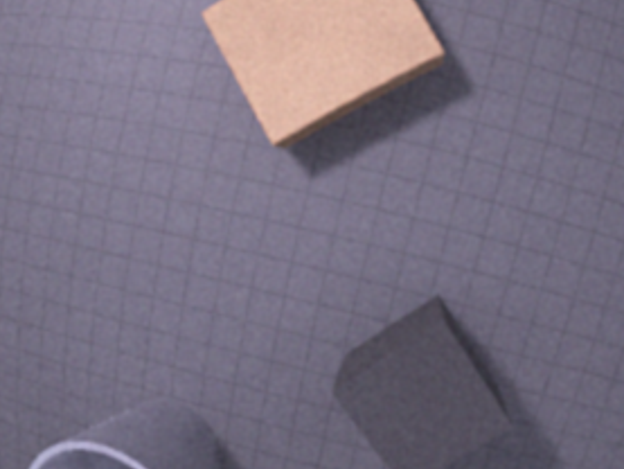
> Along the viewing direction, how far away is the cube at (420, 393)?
20.9 cm
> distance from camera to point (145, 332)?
28.0 cm
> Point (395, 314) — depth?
25.8 cm
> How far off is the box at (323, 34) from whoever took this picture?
22.9 cm
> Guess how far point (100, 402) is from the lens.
28.8 cm
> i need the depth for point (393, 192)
25.3 cm
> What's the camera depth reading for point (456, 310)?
25.3 cm
